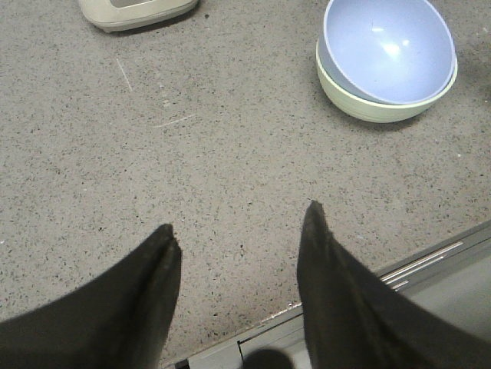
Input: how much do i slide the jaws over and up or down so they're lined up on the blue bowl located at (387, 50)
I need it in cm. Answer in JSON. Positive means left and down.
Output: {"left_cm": -16.0, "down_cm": -4.7}
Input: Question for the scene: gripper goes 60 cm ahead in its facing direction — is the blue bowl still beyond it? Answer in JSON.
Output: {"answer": false}
